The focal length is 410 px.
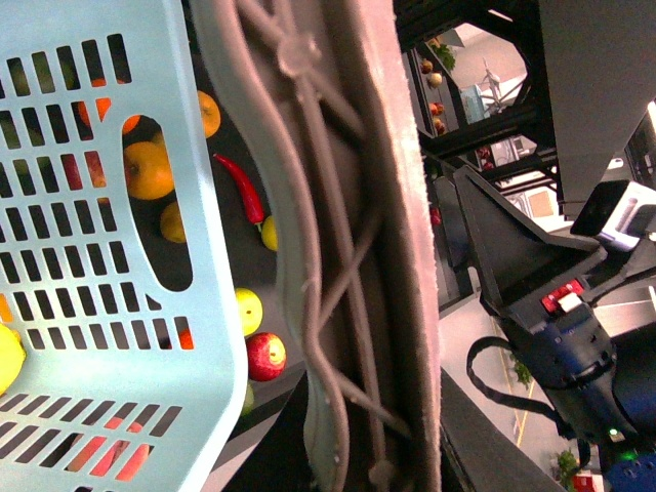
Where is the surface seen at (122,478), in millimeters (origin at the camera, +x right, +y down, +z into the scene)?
(-108, 121, 215)

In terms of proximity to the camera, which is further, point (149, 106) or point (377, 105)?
point (149, 106)

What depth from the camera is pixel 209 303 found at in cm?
24.0

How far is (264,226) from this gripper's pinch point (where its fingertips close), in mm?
630

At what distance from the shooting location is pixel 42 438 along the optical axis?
23.6cm

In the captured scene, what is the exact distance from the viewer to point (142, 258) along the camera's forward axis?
24.9cm

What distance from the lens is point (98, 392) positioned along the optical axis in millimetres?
253

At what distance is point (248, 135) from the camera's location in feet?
0.215

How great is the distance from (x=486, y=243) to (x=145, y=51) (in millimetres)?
202

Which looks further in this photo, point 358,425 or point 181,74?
point 181,74

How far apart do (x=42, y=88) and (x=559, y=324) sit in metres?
0.313

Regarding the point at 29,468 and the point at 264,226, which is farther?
the point at 264,226

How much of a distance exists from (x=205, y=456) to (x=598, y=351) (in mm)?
217

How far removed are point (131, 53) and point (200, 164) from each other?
0.218ft

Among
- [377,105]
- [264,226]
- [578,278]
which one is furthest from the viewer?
[264,226]

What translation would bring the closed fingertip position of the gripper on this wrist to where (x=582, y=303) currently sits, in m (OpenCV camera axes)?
(0.117, 0.005, 0.099)

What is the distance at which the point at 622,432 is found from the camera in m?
0.228

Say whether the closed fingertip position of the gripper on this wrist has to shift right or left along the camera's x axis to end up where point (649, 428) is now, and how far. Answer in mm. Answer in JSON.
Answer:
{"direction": "right", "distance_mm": 167}

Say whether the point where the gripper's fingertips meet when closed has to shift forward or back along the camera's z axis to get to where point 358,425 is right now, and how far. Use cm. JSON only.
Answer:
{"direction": "back", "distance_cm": 3.4}

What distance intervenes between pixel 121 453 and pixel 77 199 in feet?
0.496

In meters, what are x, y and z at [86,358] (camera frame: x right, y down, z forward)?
(-0.158, 0.071, 0.267)

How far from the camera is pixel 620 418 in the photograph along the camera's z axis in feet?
0.743

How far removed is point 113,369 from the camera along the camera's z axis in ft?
0.859

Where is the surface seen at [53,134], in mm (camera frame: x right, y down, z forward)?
(-160, -68, 237)

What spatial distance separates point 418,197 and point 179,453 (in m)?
0.217

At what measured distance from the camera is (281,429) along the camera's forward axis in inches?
2.76

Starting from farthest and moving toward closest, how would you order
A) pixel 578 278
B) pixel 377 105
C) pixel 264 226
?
1. pixel 264 226
2. pixel 578 278
3. pixel 377 105
